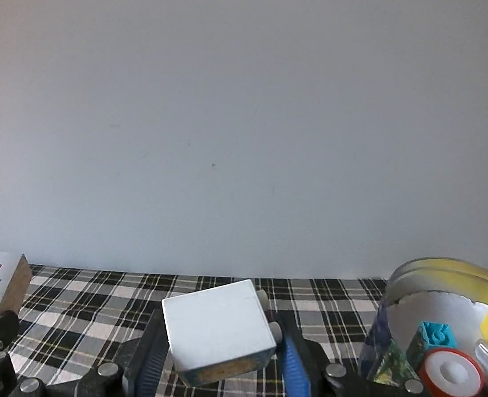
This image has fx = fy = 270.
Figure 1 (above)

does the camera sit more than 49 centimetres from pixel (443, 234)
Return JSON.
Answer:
{"value": false}
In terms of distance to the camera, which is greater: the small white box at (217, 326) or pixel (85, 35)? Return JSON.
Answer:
{"value": "pixel (85, 35)"}
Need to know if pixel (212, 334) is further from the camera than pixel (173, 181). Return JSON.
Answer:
{"value": false}
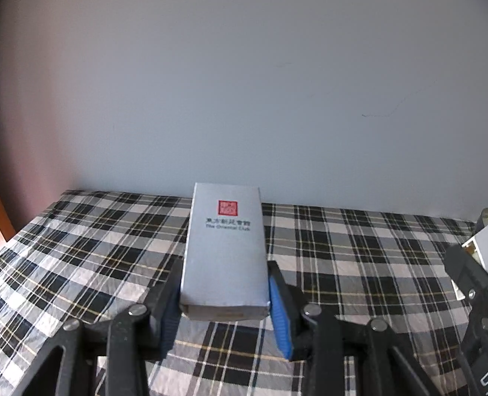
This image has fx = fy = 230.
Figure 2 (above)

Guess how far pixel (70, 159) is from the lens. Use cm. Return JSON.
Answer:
{"value_cm": 33.9}
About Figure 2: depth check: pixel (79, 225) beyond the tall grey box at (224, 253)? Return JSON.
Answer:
{"value": true}
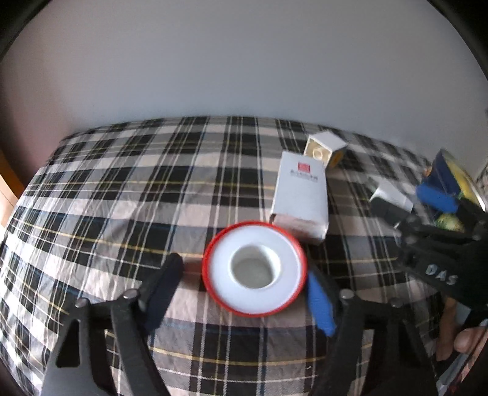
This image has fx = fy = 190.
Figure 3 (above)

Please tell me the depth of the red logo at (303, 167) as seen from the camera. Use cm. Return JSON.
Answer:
{"value_cm": 14.9}
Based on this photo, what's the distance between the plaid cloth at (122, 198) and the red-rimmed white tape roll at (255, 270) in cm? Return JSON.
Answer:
{"value_cm": 13.5}
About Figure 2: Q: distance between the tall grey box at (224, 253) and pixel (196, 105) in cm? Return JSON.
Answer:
{"value_cm": 23.1}
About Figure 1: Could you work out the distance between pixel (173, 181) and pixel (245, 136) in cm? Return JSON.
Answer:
{"value_cm": 9.4}
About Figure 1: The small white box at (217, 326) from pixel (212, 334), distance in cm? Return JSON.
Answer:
{"value_cm": 0.4}
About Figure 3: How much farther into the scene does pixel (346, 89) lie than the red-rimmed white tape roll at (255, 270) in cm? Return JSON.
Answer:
{"value_cm": 11.2}
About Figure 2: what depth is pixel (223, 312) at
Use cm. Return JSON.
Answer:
{"value_cm": 8.9}
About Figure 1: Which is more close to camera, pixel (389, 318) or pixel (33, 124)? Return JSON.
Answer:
{"value": "pixel (389, 318)"}
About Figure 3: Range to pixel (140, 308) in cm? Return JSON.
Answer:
{"value_cm": 6.0}
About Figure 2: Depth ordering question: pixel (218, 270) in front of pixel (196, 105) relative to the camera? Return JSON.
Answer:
{"value": true}
